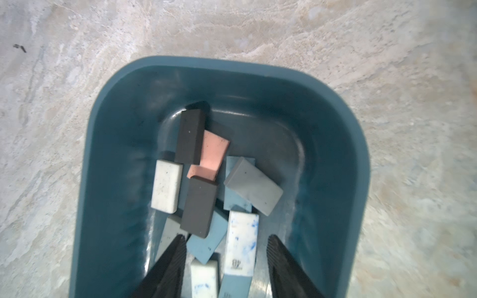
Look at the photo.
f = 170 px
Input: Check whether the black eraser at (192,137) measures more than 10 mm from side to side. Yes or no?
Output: yes
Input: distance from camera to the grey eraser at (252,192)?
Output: ~133 mm
